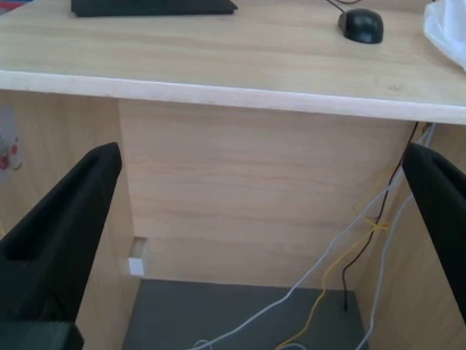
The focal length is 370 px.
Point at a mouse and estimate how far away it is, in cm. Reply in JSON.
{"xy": [359, 21], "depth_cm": 46.5}
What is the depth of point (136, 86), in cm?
32.4
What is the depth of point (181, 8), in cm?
49.7
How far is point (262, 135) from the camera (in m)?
0.871
